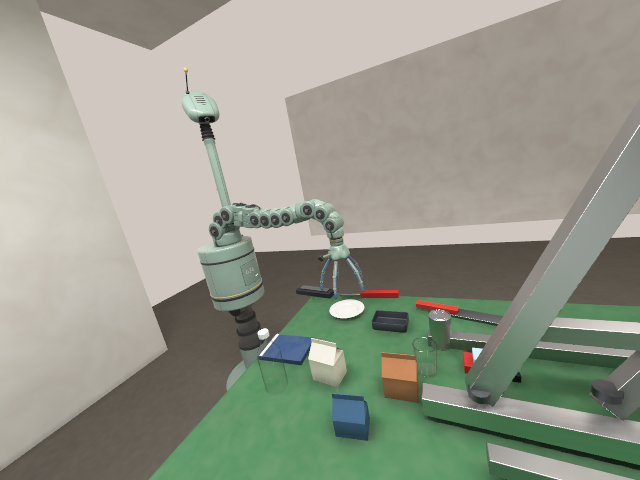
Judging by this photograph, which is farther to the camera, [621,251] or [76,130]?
[621,251]

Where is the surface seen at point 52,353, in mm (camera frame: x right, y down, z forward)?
(-1890, 802, 1806)

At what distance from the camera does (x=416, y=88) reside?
14.729 feet

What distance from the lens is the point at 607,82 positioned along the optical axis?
356.0 cm

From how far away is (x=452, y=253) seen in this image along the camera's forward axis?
11.879 ft

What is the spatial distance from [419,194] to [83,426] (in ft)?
17.341

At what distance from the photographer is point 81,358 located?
1.946m

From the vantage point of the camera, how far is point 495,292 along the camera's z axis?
8.170ft

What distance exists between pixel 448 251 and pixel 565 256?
354.3 cm

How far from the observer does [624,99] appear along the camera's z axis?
354.3 cm

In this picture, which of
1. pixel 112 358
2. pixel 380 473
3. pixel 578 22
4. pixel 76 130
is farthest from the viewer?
pixel 578 22

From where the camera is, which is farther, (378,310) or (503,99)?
(503,99)

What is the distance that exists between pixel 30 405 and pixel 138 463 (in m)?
0.934

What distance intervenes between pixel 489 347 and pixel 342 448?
0.408 metres

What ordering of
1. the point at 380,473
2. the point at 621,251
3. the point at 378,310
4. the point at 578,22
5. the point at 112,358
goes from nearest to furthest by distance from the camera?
1. the point at 380,473
2. the point at 378,310
3. the point at 112,358
4. the point at 621,251
5. the point at 578,22

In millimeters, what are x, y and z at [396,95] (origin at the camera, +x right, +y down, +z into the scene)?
(1390, -2626, 4645)

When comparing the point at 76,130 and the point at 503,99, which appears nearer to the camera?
the point at 76,130

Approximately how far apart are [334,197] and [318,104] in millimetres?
1927

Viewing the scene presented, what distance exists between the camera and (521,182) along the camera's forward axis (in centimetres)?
428.0

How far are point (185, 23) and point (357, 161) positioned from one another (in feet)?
11.591

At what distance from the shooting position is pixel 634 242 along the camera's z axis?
9.757ft

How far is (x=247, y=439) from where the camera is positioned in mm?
656

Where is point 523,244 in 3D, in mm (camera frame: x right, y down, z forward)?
(2773, 61, 3484)
